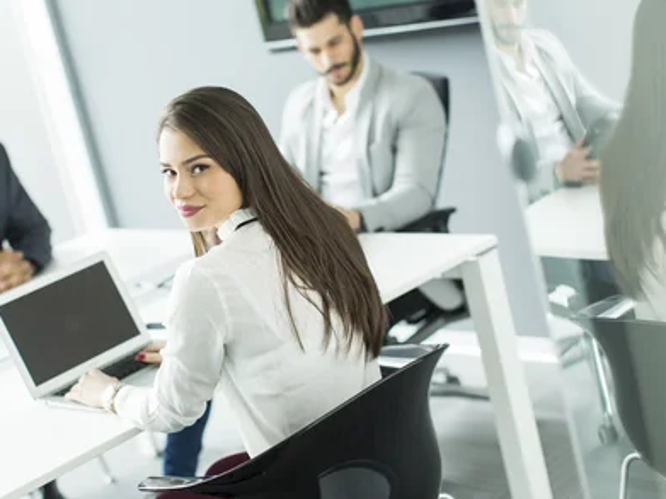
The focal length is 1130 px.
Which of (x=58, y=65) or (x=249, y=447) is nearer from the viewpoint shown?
(x=249, y=447)

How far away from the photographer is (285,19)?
13.6 ft

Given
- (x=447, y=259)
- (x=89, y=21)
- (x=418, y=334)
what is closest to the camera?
(x=447, y=259)

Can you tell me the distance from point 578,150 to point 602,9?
0.07m

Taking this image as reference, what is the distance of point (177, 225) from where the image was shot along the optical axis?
17.1 ft

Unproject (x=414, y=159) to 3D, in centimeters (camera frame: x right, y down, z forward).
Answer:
(24, -26, 327)

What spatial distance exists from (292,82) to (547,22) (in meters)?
3.81

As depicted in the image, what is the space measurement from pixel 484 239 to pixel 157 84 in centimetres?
262

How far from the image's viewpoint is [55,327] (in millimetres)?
2356

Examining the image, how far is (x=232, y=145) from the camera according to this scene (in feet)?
6.51

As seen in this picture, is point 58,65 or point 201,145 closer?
point 201,145

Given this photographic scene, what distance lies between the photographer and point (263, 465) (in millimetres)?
1696

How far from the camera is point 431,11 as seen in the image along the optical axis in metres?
3.65

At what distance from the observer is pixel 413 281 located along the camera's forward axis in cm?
253

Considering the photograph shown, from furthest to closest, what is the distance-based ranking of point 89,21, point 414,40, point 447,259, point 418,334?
point 89,21 → point 414,40 → point 418,334 → point 447,259

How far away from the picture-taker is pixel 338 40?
132 inches

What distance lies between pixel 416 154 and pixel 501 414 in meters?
0.89

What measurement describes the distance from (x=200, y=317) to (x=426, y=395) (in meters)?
0.40

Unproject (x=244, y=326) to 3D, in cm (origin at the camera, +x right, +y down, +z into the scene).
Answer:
(-15, 13, 188)

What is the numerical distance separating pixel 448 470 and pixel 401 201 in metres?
0.78

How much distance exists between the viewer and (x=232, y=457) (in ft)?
7.44

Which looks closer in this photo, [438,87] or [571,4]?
[571,4]

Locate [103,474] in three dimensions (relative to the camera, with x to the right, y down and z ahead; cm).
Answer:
(-76, 74, 373)
